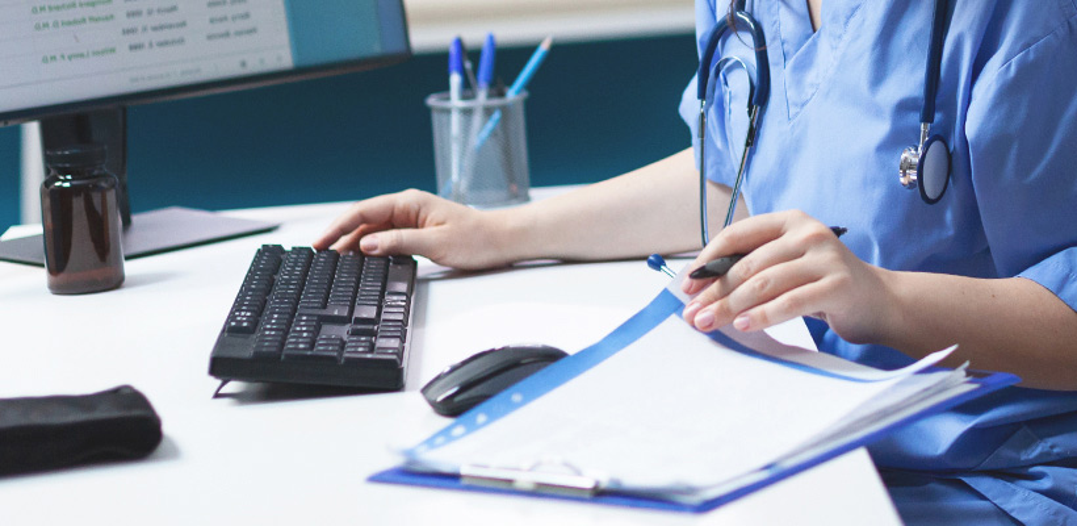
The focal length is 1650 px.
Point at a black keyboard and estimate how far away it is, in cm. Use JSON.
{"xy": [319, 321], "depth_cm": 110.5}
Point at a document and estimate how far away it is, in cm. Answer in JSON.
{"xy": [683, 412], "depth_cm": 93.1}
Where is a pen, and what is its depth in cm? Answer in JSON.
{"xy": [733, 259], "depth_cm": 102.3}
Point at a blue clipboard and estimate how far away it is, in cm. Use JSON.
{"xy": [604, 353], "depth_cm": 101.9}
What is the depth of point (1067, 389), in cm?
111.2
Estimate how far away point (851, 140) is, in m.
1.16
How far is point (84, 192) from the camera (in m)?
1.29
